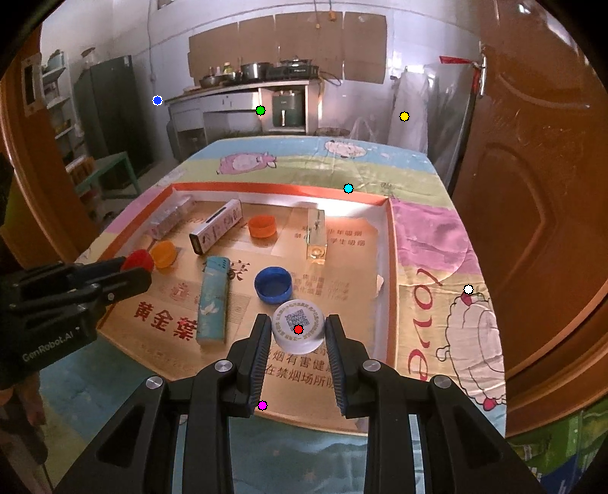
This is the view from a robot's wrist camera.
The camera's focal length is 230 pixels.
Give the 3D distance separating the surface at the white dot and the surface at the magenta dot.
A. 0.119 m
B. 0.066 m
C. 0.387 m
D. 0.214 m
D
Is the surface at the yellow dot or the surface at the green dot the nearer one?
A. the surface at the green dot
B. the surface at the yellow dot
B
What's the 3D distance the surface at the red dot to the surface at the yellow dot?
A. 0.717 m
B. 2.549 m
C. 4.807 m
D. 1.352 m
D
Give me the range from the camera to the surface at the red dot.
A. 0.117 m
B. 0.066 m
A
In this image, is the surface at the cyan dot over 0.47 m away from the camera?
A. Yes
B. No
B
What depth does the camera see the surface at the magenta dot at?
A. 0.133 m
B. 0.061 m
A
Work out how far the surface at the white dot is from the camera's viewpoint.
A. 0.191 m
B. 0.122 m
A
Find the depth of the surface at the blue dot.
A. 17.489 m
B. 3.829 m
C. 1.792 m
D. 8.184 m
C
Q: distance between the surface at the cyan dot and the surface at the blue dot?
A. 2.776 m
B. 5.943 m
A
